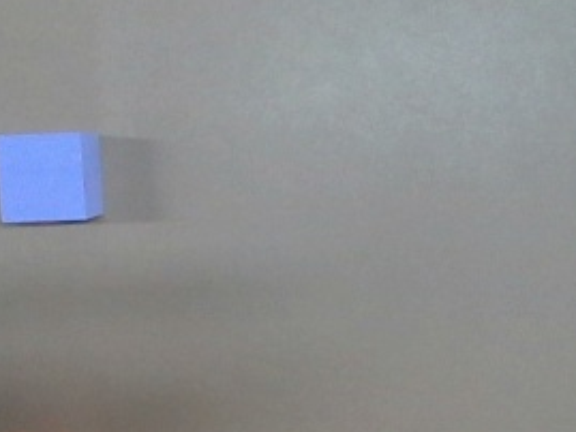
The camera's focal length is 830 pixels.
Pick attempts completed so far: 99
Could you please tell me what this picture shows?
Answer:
A blue-violet block sits on a plain greyish surface, near the left edge of the view.
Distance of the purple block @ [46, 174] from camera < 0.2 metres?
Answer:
nope
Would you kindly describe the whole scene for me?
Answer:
The view is of a plain, greyish-brown surface that is mostly empty. A single blue-violet block rests at the left edge, casting a soft shadow to its right. The surface looks a little brighter towards the upper right and darker towards the lower left.
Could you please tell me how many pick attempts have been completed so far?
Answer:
So far, 99 pick attempts have been completed.
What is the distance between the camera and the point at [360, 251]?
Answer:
It's roughly 0.639 metres from the lens.
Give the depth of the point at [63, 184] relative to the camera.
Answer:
Looks like 0.573 metres.
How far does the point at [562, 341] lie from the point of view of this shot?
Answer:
That's 0.647 metres.
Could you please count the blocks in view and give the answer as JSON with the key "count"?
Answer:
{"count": 1}
